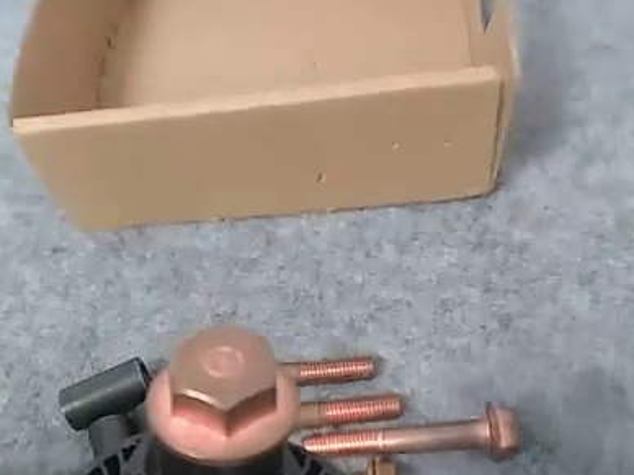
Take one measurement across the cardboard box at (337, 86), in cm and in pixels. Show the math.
True size ~ 19.7 cm
Edges: (13, 86), (515, 86)
Size in pixels = 515 - 13 = 502 px
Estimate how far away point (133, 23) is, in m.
0.403
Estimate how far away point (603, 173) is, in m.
0.304
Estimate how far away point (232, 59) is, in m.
0.377
